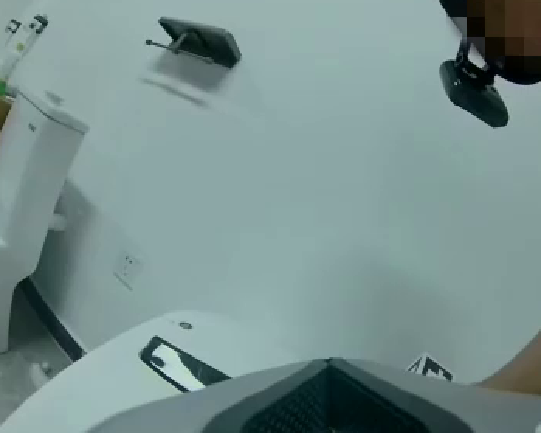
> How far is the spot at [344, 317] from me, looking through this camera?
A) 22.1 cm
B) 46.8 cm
B)
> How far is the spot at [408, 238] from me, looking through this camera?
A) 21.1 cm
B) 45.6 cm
B)
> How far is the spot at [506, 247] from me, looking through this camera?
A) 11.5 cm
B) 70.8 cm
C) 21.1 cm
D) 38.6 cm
D)
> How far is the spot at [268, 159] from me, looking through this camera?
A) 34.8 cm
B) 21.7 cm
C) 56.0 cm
C)
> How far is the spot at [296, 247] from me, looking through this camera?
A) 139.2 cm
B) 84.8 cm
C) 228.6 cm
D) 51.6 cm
D)
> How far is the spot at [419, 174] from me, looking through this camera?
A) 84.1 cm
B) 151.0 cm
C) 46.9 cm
C)
